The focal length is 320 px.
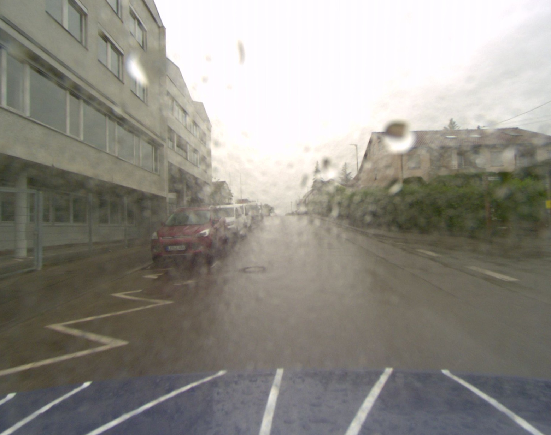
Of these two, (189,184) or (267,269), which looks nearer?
(267,269)

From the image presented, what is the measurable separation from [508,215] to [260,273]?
11.2 meters

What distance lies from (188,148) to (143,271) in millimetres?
28759

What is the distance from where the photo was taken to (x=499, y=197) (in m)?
13.0

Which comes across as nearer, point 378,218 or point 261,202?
point 378,218

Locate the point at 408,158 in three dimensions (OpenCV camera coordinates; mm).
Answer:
(11774, -5214, 28098)

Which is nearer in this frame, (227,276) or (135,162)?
(227,276)

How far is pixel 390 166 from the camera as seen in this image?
1192 inches

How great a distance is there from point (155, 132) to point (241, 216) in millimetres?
8995

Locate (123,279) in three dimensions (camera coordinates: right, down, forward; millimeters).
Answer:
(-3799, 1536, 8168)

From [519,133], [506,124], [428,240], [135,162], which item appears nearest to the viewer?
[428,240]

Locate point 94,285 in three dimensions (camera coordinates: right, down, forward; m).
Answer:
(-4.11, 1.55, 7.44)

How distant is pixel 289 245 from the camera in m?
13.5

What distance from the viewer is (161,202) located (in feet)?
72.7

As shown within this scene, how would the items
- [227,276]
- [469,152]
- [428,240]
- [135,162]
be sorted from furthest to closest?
[469,152], [135,162], [428,240], [227,276]

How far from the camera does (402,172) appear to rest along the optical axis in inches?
1103

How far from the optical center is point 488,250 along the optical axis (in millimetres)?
11305

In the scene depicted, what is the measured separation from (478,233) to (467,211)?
1.07m

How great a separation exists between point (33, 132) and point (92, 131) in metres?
6.89

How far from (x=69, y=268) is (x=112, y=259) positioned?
1451 mm

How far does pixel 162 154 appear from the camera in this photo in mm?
21861

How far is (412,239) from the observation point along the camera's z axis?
1414 centimetres

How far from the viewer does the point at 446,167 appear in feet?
95.6
